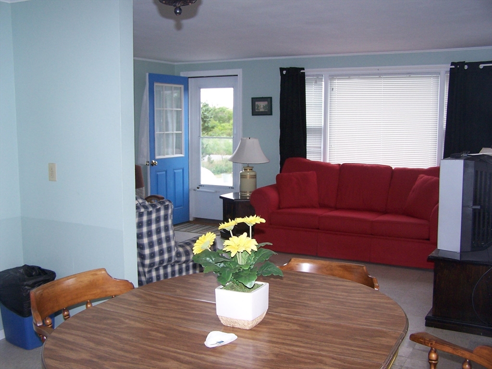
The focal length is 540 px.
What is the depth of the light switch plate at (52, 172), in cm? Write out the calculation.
Edge pixels: (52, 162), (52, 181)
True size ≈ 11.8 cm
Apparent size = 181 - 162 = 19 px
Distance from the camera = focal length × true size / apparent size = 540 × 11.8 / 19 = 335.4 cm
